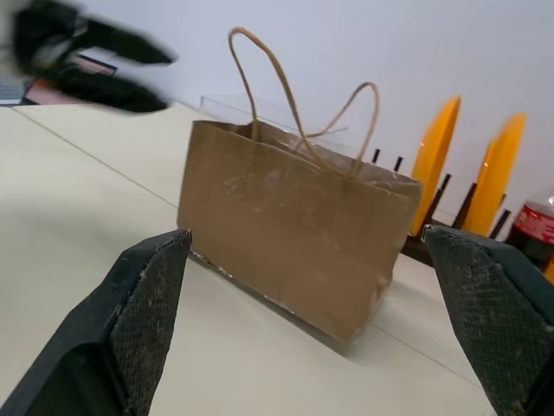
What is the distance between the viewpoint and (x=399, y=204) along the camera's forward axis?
0.809 ft

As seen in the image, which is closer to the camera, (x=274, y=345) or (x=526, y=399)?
(x=526, y=399)

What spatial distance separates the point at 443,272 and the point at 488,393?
29 millimetres

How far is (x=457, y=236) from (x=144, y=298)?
7.5 centimetres

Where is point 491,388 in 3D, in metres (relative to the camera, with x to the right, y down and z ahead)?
(0.046, 0.038, 0.072)

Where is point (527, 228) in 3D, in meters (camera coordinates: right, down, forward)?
(0.334, 0.027, 0.448)

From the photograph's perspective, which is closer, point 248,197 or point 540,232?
point 248,197

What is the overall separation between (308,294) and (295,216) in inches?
2.64

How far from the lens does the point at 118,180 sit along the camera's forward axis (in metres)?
0.447

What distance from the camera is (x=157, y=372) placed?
7.7 cm

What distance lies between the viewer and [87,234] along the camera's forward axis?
332 millimetres

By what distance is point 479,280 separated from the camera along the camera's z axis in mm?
75

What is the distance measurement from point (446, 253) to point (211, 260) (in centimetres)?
26.9

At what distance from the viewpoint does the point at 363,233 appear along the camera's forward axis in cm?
25.9

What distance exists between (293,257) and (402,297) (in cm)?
14.7

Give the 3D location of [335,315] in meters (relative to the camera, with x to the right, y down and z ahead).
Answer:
(0.051, 0.088, 0.281)

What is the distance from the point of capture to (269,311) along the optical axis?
0.977 ft

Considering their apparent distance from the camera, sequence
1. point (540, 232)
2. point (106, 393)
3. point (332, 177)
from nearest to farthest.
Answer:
point (106, 393) → point (332, 177) → point (540, 232)

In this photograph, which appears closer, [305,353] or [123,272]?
[123,272]

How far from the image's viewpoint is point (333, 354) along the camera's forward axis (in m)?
0.270

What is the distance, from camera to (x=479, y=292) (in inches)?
2.97

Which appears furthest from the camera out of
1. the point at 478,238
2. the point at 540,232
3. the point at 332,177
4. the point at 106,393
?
the point at 540,232

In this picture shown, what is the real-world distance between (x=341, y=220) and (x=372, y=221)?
23 millimetres
